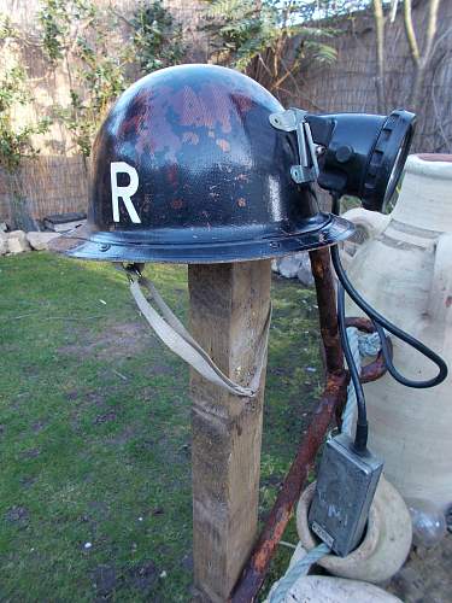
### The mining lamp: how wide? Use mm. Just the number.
77

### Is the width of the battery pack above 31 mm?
Yes.

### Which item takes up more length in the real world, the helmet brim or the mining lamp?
helmet brim

